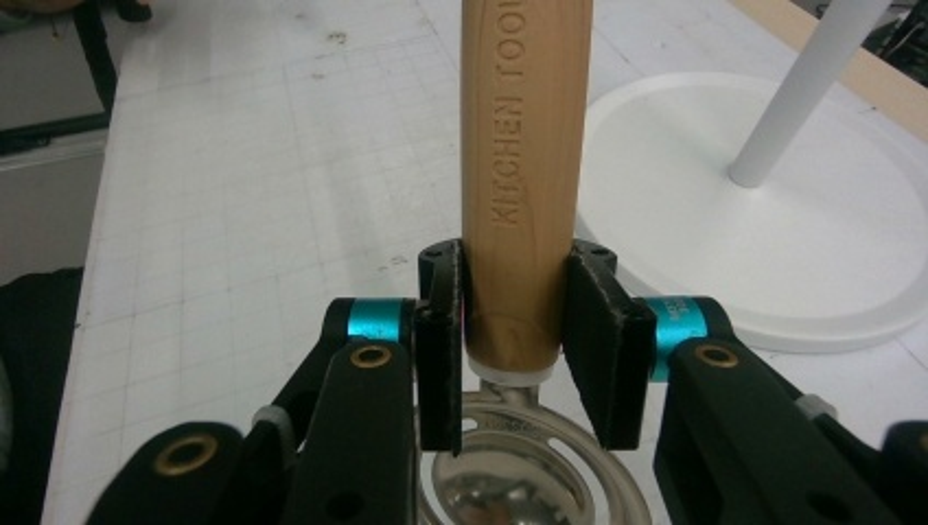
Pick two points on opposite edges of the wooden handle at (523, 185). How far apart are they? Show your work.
Real span ≈ 2.2 cm
Edge pixels: (462, 185), (576, 185)
Apparent span = 576 − 462 = 114 px
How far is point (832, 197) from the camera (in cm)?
26.0
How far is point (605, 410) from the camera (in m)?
0.078
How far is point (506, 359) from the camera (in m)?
0.097
